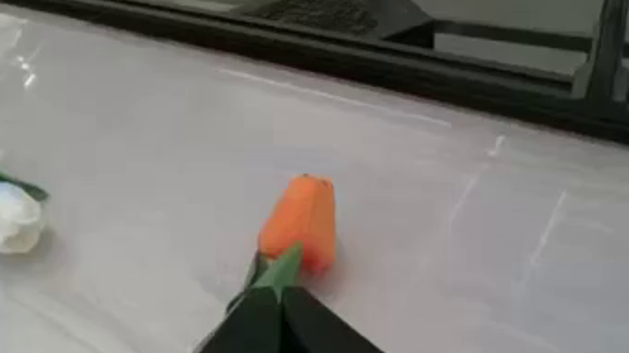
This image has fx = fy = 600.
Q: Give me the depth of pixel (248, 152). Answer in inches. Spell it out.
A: fourteen inches
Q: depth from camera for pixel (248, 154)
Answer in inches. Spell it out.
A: fourteen inches
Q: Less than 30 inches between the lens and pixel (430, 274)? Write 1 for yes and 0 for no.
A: 1
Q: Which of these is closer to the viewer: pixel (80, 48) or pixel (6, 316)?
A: pixel (6, 316)
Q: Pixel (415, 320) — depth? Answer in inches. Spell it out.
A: ten inches
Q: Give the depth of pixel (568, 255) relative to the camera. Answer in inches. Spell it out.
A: eleven inches
